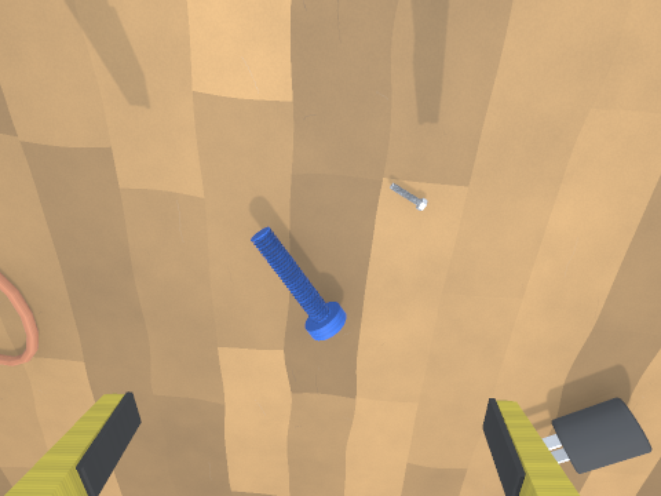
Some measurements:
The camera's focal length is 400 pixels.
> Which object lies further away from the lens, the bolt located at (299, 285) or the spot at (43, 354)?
That would be the spot at (43, 354).
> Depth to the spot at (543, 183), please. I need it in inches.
6.2 in from the camera.
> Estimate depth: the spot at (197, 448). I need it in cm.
Its depth is about 24.8 cm.
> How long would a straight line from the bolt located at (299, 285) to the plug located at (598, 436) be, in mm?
It comes to 165 mm.
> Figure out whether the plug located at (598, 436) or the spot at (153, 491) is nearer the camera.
The plug located at (598, 436) is in front.
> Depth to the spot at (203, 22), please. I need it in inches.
It's about 5.6 in away.
